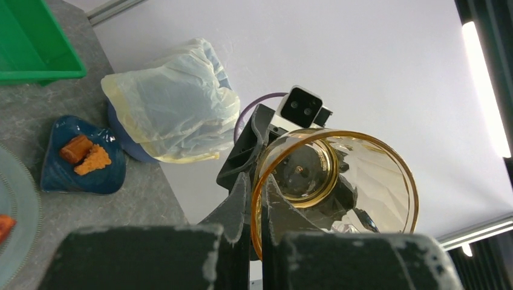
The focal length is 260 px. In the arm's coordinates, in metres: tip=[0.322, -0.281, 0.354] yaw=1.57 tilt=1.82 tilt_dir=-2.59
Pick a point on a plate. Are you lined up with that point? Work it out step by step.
Plate: pixel (20, 199)
Spot straight below the gripper: left of the image
Offset right in the image ≈ -0.044 m (measured parallel to the ground, though from here the point appears right of the landing spot)
Offset up in the image ≈ 0.172 m
Image right, in the arm's axes = (cos(yaw), sin(yaw)) = (cos(1.57), sin(1.57)) = (0.001, 1.000)
Image up, in the arm's axes = (-sin(yaw), cos(yaw)) = (-1.000, 0.001)
Move = offset right · image right + offset up · image up = -0.044 · (0.001, 1.000) + 0.172 · (-1.000, 0.001) = (-0.172, -0.044) m
New position = tip + move = (0.322, -0.281) + (-0.172, -0.044) = (0.150, -0.325) m
Distance to move = √((-0.172)² + (-0.044)²) = 0.178 m
Lined up (within 0.02 m)? 0.178 ≥ 0.02, so no
